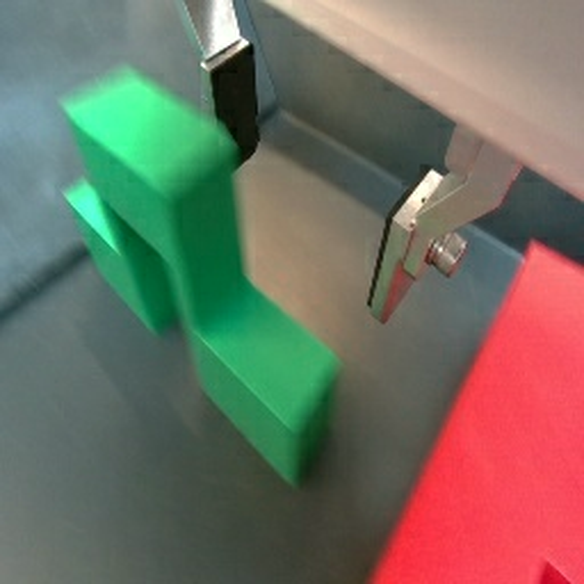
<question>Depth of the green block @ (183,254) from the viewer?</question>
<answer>124 mm</answer>
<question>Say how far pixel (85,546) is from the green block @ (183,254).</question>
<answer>106 mm</answer>
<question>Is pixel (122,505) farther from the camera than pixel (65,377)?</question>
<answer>no</answer>
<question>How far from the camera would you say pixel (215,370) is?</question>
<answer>155 mm</answer>
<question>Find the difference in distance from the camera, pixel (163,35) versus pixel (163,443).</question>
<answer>99 mm</answer>
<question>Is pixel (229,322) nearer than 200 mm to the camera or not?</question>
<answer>yes</answer>
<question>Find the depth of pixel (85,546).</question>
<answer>149 mm</answer>
